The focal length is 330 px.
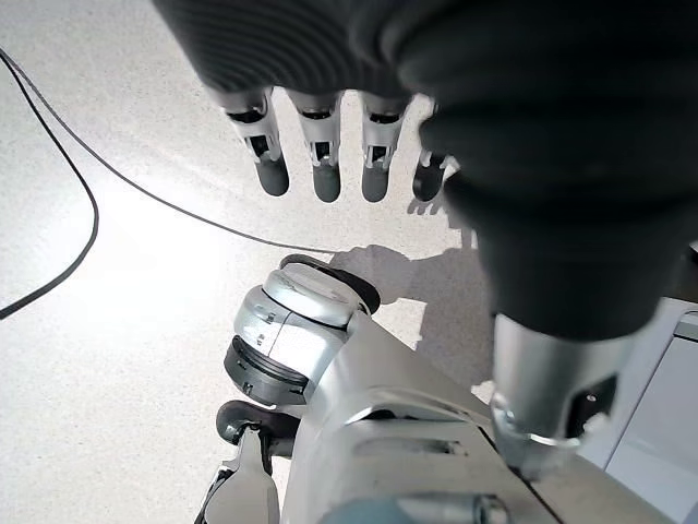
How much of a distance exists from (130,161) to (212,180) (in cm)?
13.7

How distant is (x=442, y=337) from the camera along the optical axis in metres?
0.71

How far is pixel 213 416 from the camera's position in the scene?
0.64 meters

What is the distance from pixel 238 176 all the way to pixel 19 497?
2.336 feet

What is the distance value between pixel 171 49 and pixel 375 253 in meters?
0.50

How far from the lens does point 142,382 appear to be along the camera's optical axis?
0.62 metres

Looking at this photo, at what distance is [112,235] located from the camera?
59.5 cm

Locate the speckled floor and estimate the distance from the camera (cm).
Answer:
(121, 306), 60.8 cm

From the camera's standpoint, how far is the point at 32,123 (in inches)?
21.87

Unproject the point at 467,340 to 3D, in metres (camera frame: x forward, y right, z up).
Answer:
(0.723, 0.269, -0.107)

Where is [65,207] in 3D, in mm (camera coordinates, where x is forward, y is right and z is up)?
(578, -473, 141)

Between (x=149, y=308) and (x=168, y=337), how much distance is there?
6.3 centimetres

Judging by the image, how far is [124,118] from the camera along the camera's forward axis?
1.894ft

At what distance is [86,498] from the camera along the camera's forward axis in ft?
2.06

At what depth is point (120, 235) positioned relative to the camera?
596 mm
